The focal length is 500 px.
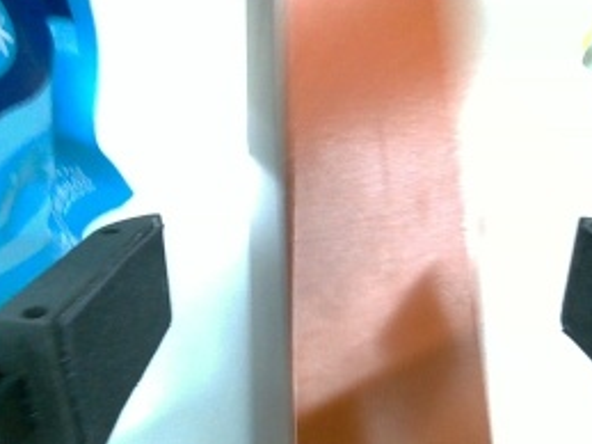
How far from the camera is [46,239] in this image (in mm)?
140

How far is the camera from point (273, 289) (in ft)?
0.62

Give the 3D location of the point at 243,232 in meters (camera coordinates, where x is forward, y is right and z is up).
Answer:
(0.200, -0.020, -0.004)

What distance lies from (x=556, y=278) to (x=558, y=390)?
1.61 inches

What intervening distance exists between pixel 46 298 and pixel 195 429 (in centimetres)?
10.6

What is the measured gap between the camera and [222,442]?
0.531ft

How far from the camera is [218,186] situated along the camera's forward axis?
0.686 ft

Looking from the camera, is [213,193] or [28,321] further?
[213,193]

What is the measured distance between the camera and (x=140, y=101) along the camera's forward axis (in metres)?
0.20

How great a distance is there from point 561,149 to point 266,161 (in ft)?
0.38

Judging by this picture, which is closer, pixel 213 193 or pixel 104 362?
pixel 104 362

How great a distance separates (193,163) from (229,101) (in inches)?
1.38

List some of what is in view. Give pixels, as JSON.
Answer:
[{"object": "long brown box", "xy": [376, 197]}]

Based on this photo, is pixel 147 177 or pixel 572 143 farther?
pixel 147 177

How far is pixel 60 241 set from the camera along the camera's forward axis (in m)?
0.15

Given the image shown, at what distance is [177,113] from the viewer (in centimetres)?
21.9

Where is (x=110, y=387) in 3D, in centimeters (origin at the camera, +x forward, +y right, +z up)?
(8.1, -3.0, -2.7)

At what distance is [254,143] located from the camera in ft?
0.73
